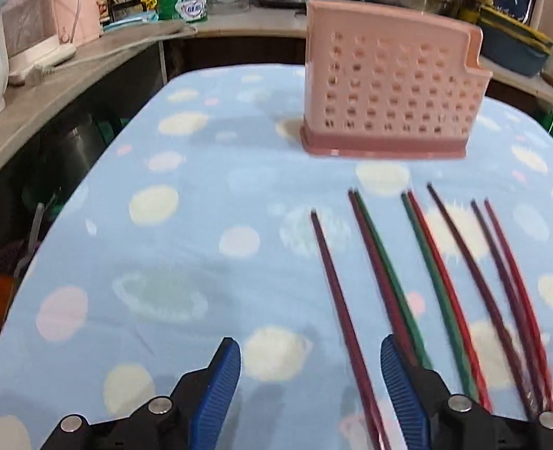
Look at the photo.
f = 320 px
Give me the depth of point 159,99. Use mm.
The camera is 428 mm from point 159,99.
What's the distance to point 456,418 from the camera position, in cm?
Estimated at 5.9 cm.
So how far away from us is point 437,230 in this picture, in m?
I'd estimate 0.237 m.
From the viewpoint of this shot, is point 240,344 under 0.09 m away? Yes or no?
no
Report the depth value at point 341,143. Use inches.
Depth: 11.8 in.
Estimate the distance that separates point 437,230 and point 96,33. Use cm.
I'd say 79.3 cm.
